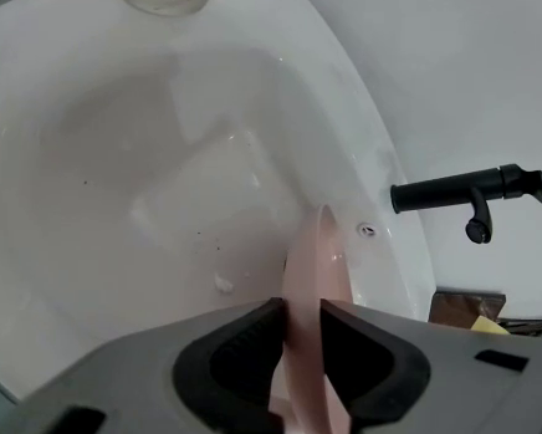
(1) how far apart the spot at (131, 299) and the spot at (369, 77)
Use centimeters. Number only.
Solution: 42.5
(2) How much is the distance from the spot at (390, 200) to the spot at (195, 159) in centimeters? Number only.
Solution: 27.2
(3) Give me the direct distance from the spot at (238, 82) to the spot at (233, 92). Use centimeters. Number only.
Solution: 1.7
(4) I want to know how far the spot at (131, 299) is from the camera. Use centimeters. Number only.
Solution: 16.0
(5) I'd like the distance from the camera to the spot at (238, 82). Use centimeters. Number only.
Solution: 16.8
